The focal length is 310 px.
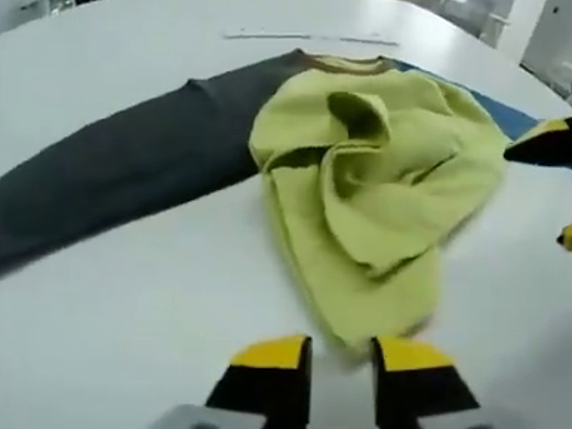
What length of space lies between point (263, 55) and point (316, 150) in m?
0.23

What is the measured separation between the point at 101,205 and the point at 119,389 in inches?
4.46

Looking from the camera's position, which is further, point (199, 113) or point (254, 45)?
point (254, 45)

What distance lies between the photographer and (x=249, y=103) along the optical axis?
264mm

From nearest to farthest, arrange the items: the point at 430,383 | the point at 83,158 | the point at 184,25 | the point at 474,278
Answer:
the point at 430,383
the point at 474,278
the point at 83,158
the point at 184,25

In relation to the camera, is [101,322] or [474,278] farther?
[474,278]

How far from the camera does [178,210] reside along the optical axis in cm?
18.2

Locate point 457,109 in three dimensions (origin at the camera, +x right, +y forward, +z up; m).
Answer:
(0.186, 0.294, 0.118)

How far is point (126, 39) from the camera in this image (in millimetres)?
389

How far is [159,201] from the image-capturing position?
7.23 inches

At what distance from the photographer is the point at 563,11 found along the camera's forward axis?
2.39 metres

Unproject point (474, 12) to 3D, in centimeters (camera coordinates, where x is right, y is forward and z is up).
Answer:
(156.4, 193.3, 178.1)

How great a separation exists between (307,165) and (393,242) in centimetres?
7.0

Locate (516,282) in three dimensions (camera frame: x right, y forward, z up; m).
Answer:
(0.148, 0.160, -0.047)

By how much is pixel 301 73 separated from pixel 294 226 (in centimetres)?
20.9

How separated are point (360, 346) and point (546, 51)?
5.30 metres

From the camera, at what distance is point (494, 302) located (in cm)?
15.1

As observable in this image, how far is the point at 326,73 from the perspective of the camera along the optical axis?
318mm

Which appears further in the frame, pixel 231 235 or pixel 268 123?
pixel 268 123

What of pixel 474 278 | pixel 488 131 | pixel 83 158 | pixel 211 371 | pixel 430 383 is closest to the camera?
pixel 430 383

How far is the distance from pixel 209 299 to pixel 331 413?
0.253ft

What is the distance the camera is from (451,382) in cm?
7.1

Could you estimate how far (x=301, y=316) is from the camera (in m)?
0.14
